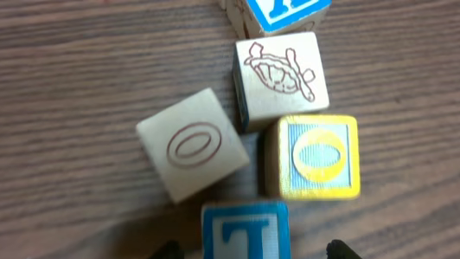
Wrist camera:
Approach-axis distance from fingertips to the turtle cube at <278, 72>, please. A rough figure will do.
Roughly 3 centimeters.

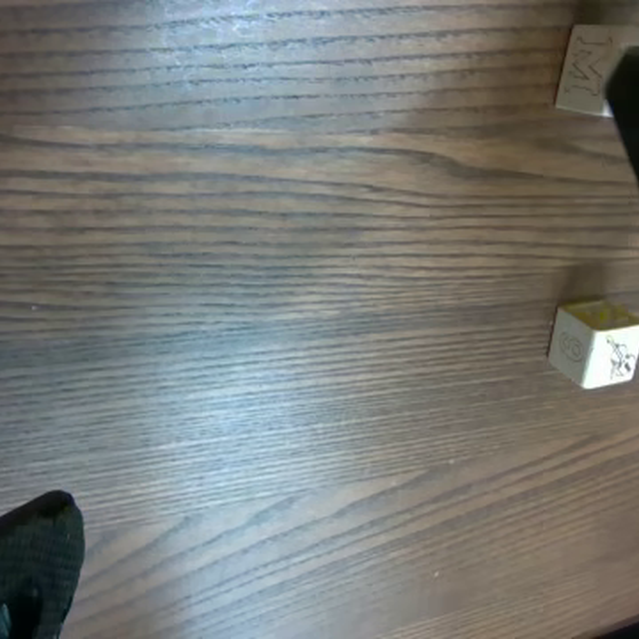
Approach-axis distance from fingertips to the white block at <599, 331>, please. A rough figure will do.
Roughly 16 centimeters.

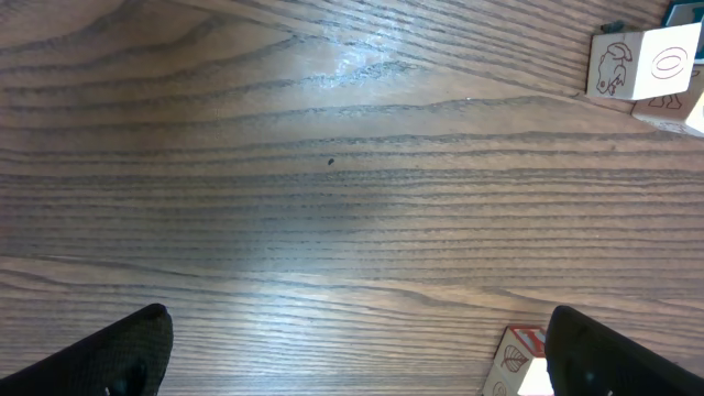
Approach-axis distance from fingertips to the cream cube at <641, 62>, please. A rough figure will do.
Roughly 10 centimeters.

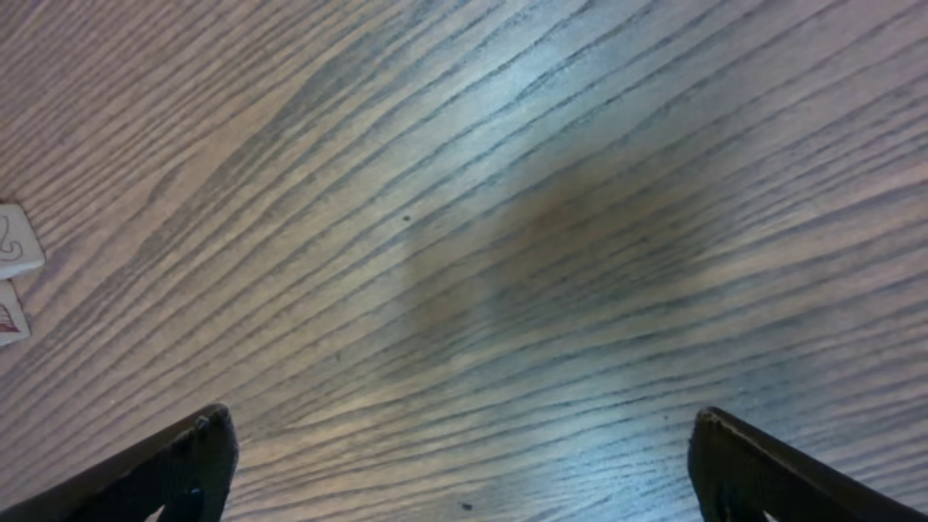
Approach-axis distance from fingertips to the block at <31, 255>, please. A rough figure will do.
Roughly 12 centimeters.

